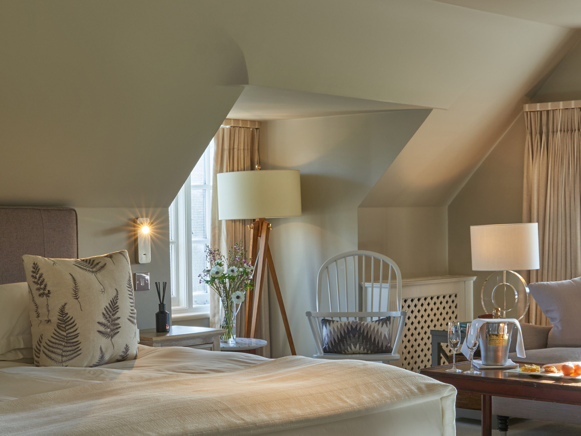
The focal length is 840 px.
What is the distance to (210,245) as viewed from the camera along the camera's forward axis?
615cm

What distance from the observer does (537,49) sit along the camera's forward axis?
5.90m

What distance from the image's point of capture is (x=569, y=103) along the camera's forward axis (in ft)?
20.3

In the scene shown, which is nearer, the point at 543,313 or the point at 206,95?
the point at 206,95

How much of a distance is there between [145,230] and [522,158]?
10.4 ft

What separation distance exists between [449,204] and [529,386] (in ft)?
10.8

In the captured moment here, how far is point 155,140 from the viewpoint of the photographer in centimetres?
454

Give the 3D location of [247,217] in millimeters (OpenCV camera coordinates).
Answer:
(-298, -5, 5760)

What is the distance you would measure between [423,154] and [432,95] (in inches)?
23.4

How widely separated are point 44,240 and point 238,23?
4.79ft

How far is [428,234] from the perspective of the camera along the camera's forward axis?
6806 millimetres

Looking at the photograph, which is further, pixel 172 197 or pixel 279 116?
pixel 279 116

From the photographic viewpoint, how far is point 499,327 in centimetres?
423

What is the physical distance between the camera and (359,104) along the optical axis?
543cm

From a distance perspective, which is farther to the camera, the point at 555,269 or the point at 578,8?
the point at 555,269

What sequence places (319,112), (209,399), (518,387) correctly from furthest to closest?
(319,112)
(518,387)
(209,399)

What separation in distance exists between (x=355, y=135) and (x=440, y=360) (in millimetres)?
1725

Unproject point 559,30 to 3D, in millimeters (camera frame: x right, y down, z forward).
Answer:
(1811, -1260, 5886)

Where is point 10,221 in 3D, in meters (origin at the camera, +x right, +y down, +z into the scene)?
(-1.38, 0.01, 4.10)

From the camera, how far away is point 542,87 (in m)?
6.50

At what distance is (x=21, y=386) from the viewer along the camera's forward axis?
2831 millimetres

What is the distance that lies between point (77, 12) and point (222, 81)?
100cm

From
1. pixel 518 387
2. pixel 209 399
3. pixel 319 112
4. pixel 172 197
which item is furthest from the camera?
pixel 319 112
